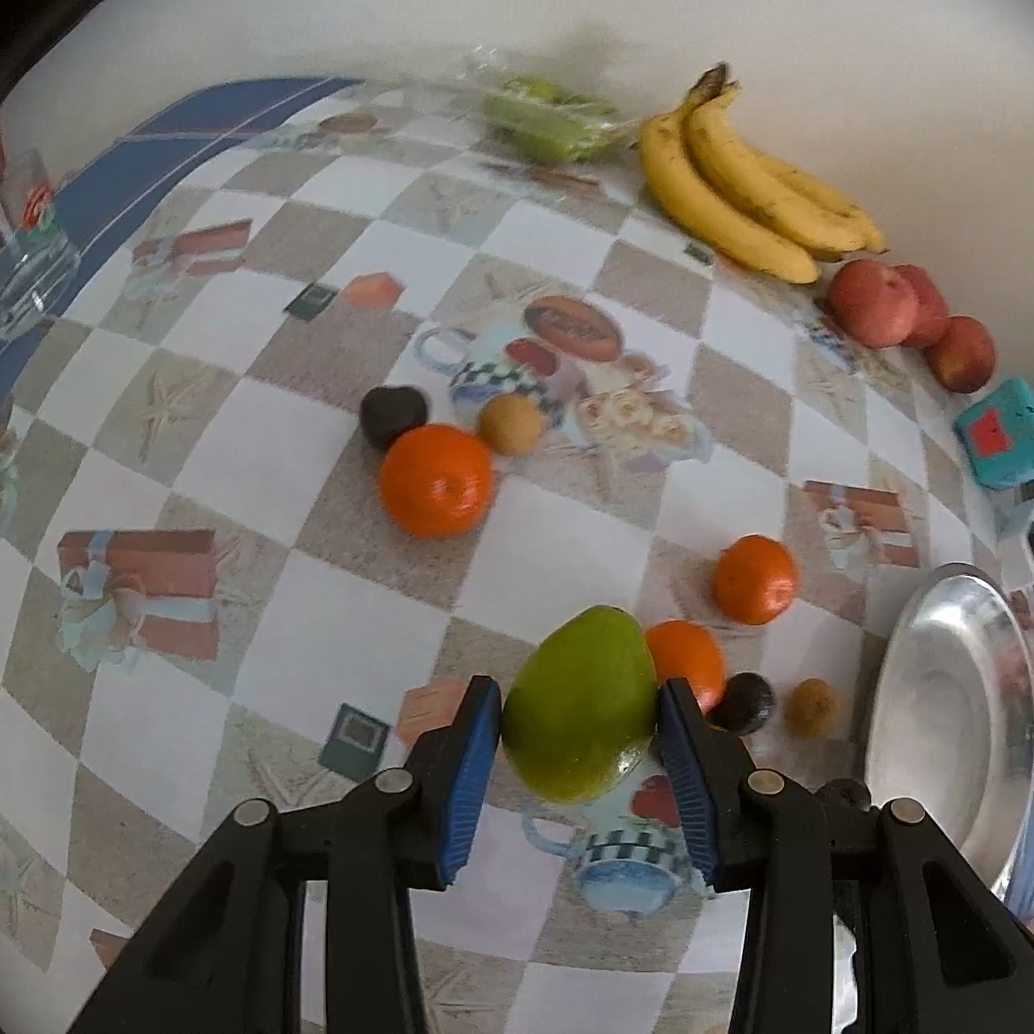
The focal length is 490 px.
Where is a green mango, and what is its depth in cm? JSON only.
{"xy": [583, 702], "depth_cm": 10.8}
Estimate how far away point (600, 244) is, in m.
0.25
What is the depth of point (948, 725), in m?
0.23
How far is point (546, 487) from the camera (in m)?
0.20
